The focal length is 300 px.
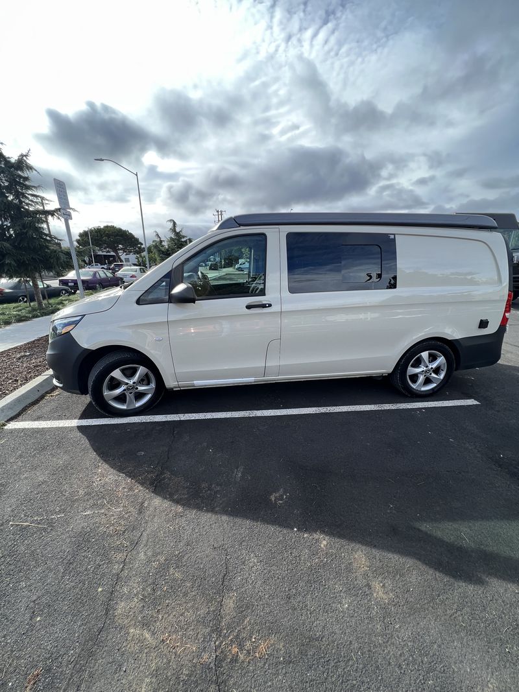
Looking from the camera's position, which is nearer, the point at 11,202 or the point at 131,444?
the point at 131,444

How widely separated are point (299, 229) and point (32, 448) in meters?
3.54

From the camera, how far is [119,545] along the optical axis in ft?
6.41

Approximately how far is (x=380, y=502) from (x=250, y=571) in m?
1.08

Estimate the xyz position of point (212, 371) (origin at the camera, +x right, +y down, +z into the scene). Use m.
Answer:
(-0.53, 0.29, 3.37)

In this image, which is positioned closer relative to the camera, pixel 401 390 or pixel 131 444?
pixel 131 444

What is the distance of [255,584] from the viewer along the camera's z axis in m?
1.71

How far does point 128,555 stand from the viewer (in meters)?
1.89

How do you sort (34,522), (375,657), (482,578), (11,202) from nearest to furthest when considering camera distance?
(375,657)
(482,578)
(34,522)
(11,202)

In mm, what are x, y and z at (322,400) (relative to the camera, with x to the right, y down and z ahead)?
(794, 684, 3740)

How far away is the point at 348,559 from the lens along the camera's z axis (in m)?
1.83

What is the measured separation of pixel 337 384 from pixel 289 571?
270cm

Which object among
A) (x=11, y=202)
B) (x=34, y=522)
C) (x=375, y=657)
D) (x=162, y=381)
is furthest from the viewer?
(x=11, y=202)

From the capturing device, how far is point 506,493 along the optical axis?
7.63 ft

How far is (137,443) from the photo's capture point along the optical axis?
2.98 metres

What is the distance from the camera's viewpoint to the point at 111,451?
9.41ft

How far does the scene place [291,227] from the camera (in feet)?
10.6

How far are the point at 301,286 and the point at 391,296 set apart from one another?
106cm

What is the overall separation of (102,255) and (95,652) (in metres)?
71.2

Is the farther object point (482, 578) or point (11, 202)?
point (11, 202)

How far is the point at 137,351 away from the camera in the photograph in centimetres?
330

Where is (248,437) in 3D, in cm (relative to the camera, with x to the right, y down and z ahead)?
(-12, 93, 304)

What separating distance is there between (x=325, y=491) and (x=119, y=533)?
1.52 meters
